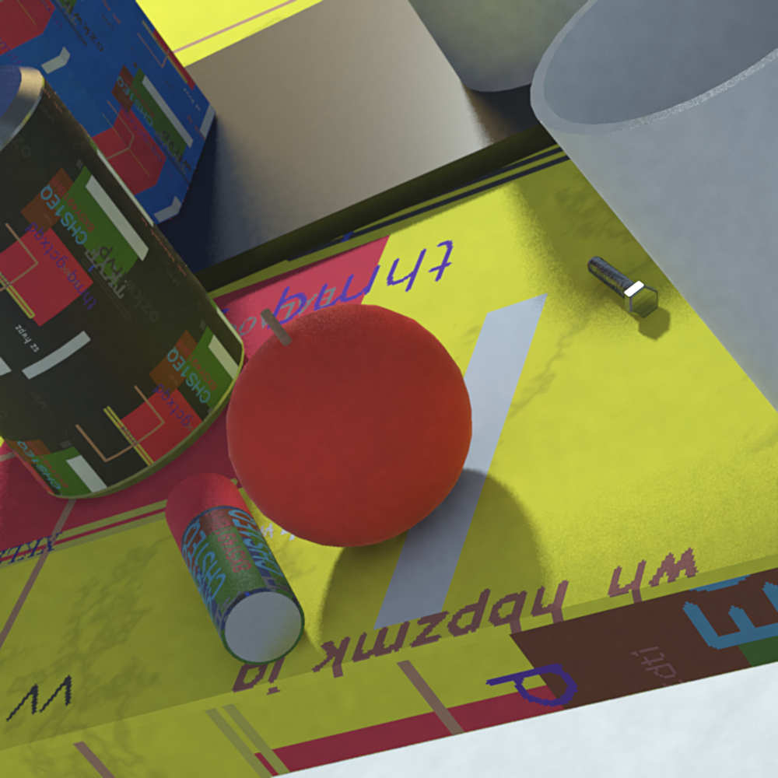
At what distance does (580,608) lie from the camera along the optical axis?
550 mm

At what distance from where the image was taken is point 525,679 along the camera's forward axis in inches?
22.39

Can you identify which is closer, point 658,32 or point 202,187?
point 658,32

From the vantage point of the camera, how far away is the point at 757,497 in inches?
21.42

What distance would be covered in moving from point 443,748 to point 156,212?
1.303m

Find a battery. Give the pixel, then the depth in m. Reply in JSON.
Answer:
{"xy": [234, 569], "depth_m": 0.603}

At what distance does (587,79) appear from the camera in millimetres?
506

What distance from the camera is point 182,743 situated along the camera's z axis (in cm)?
61.7

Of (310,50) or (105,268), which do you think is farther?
(310,50)

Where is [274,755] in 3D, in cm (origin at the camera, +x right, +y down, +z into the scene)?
(-2.8, 9.1, 61.1)

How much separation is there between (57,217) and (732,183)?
0.266 metres

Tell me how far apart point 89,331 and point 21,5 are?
148mm

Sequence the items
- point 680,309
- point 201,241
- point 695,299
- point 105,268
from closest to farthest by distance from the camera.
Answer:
point 695,299 → point 680,309 → point 105,268 → point 201,241

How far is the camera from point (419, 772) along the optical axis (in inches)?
81.34

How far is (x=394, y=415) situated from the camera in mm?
582

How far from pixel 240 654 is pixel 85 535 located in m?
0.124

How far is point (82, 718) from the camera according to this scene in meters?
0.632

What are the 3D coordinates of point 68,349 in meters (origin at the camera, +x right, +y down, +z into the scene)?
(-0.089, -0.011, 0.687)
